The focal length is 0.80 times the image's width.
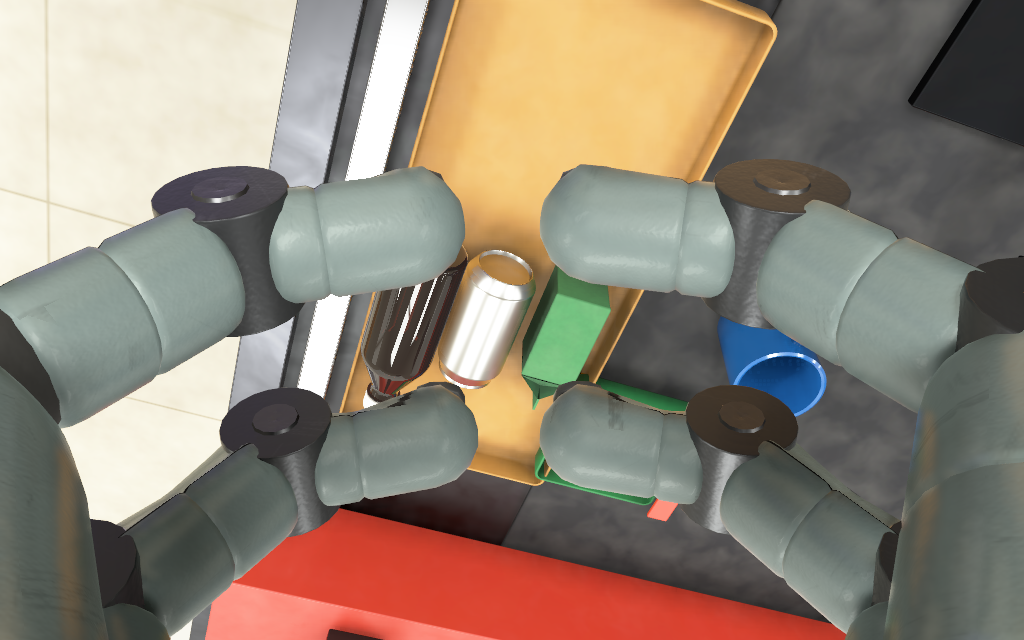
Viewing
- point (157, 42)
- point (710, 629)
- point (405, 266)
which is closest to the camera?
point (405, 266)

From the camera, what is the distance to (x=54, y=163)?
64.31 inches

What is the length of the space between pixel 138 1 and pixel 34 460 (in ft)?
5.28

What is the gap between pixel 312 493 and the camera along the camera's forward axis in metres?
0.12

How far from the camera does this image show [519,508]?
0.93m

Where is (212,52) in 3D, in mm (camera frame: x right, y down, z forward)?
(-540, -482, 1491)

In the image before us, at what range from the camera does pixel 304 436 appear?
11.8 cm

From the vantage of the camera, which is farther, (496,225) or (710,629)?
(710,629)

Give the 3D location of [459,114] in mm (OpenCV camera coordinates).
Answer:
(-41, -161, 648)

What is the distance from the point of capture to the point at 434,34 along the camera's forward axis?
0.61 metres

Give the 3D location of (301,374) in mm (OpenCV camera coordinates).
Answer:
(-193, 50, 758)

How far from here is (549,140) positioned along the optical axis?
0.66m

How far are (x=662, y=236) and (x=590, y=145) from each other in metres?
0.58

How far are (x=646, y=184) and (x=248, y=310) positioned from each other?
51mm

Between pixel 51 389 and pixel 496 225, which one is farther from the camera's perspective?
pixel 496 225

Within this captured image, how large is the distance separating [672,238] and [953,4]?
605mm

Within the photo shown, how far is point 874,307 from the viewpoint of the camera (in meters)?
0.09

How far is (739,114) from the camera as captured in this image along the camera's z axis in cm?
63.8

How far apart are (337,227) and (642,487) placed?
58mm

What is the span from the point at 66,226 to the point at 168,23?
1.726ft

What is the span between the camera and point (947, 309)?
80 mm

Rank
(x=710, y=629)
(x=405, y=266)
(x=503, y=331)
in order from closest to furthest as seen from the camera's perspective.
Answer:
(x=405, y=266) → (x=503, y=331) → (x=710, y=629)

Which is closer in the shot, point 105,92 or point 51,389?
point 51,389
